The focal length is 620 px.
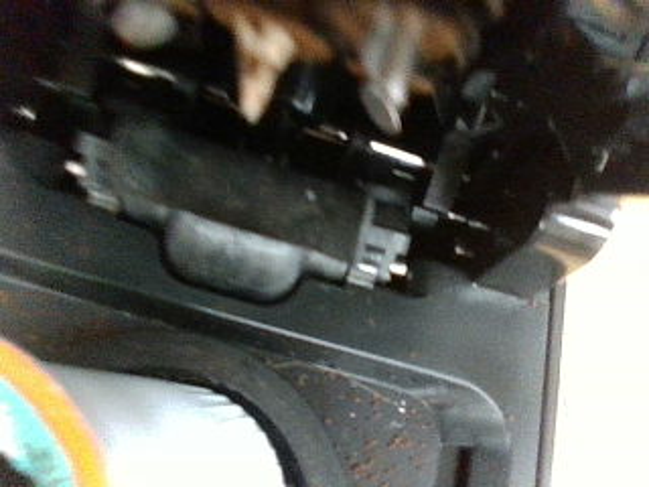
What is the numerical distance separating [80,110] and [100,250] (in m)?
0.028

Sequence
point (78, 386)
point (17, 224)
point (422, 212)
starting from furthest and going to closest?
point (422, 212), point (17, 224), point (78, 386)

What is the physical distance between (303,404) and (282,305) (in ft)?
0.053

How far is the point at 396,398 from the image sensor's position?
0.110 metres

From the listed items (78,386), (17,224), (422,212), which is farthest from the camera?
(422,212)

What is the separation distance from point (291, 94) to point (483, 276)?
0.045 m

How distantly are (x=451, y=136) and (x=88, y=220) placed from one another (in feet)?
0.206

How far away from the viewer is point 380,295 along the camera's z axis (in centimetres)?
10.5

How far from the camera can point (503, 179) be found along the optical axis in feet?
0.352

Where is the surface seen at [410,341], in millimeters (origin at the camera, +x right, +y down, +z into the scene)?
(13, 17, 104)

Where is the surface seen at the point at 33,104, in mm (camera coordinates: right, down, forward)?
(-51, -24, 106)

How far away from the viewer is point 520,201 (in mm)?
101

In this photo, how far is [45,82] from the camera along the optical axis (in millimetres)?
106

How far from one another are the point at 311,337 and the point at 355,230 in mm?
32

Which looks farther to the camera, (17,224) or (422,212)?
(422,212)

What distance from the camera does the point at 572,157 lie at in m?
0.088

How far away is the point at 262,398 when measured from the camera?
0.316 feet

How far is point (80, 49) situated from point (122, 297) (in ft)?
0.138

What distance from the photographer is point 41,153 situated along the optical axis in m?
0.101

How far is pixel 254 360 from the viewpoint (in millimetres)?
99

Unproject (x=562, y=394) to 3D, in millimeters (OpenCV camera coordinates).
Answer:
(41, 27, 113)

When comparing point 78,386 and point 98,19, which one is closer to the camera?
point 78,386
